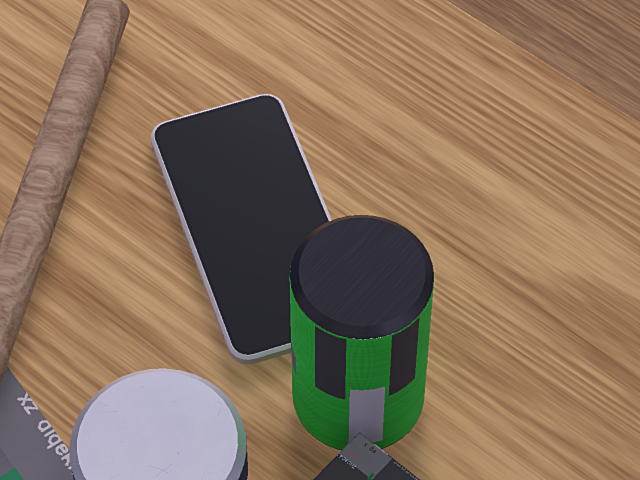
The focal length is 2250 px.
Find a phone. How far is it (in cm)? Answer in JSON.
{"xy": [242, 214], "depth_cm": 117.6}
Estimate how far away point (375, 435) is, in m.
1.093
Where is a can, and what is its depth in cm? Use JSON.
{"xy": [360, 330], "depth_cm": 101.0}
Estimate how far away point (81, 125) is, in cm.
119.1
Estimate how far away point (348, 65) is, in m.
1.238
